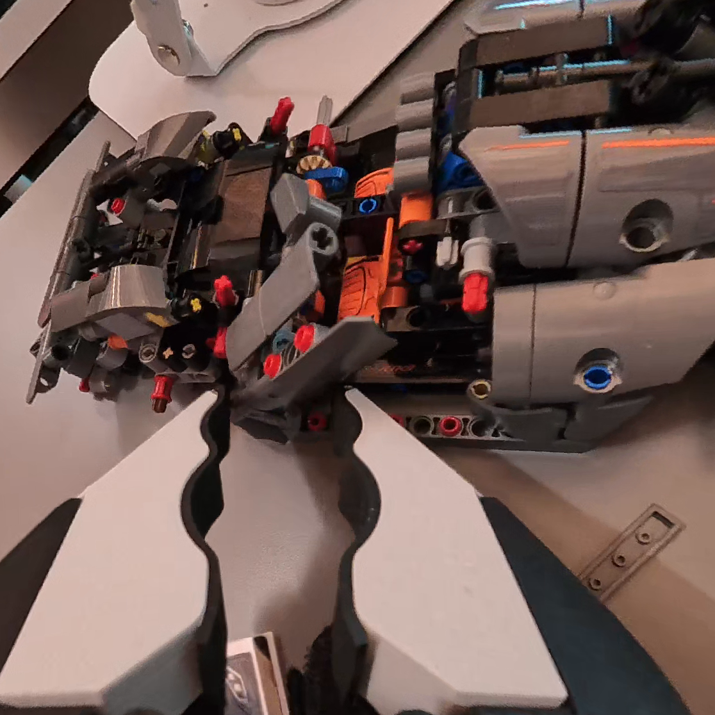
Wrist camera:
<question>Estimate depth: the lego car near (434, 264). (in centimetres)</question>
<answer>13.6</answer>
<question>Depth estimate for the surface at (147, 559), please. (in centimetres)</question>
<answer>7.2</answer>
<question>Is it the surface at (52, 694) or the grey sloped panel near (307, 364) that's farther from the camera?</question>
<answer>grey sloped panel near (307, 364)</answer>
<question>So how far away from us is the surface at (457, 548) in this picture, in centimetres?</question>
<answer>8.2</answer>
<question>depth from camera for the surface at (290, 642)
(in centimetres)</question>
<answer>13.9</answer>
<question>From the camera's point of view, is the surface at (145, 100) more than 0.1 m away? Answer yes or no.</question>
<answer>yes</answer>
